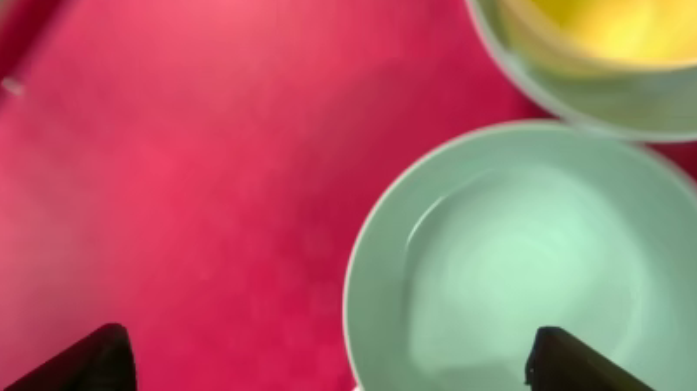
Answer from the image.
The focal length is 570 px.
<question>how far is the hand from the glossy round mint-green bowl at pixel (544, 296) at the finger tips
Report lengths in centimetres.</question>
<answer>14.8 centimetres</answer>
